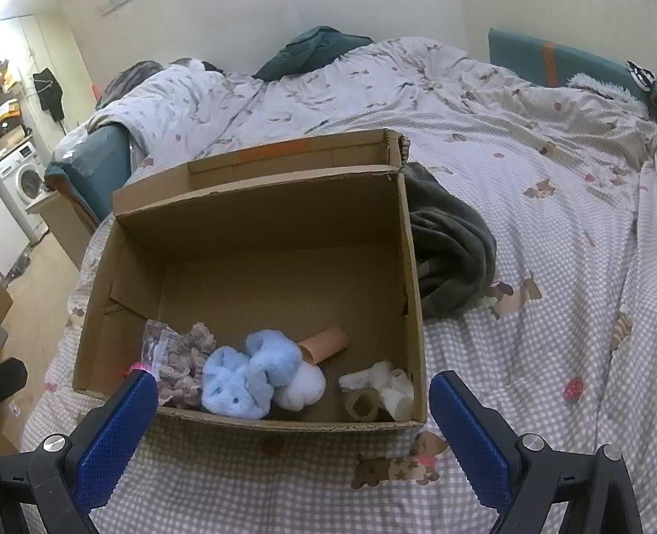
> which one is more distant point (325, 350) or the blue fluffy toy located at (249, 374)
point (325, 350)
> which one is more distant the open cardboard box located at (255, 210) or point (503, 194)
point (503, 194)
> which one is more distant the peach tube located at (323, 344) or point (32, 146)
point (32, 146)
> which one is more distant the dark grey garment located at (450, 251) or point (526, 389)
dark grey garment located at (450, 251)
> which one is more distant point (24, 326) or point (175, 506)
point (24, 326)
